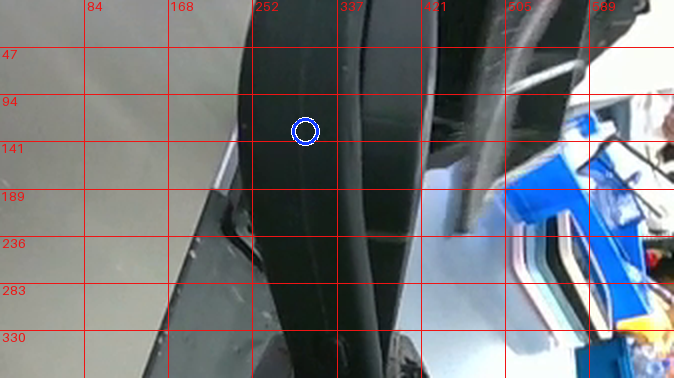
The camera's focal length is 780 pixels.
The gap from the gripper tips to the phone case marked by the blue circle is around 3 inches.
